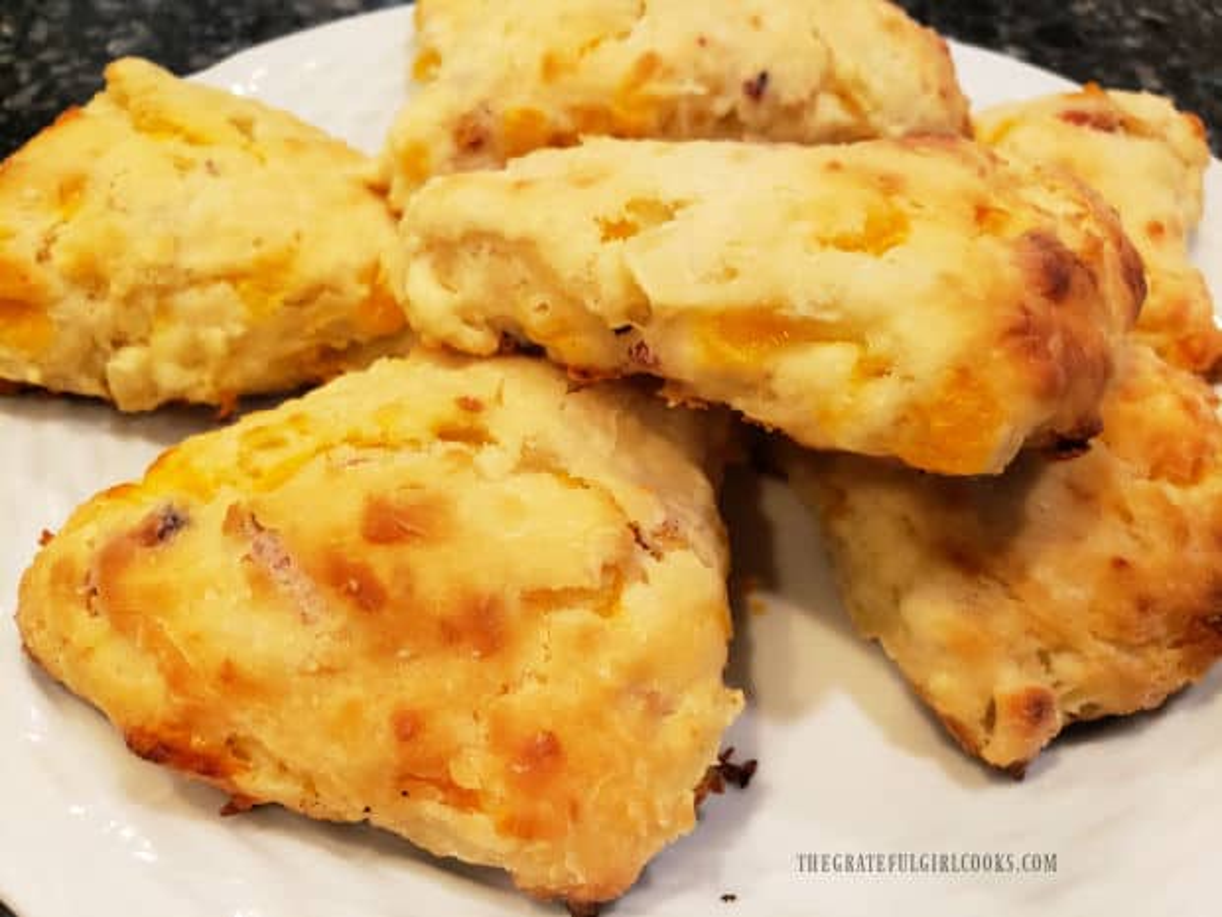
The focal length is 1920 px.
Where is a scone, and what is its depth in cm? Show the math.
Location: (793, 286)
Edge pixels: (403, 239), (1130, 322)
Span in the image = sqrt((1130 - 403)^2 + (322 - 239)^2) = 732 px
True span: about 9.5 cm
Distance from the camera = focal length * true span / span in the image = 1920 * 9.5 / 732 = 24.9 cm
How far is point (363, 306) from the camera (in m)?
0.296
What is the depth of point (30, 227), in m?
0.293
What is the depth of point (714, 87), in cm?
28.6
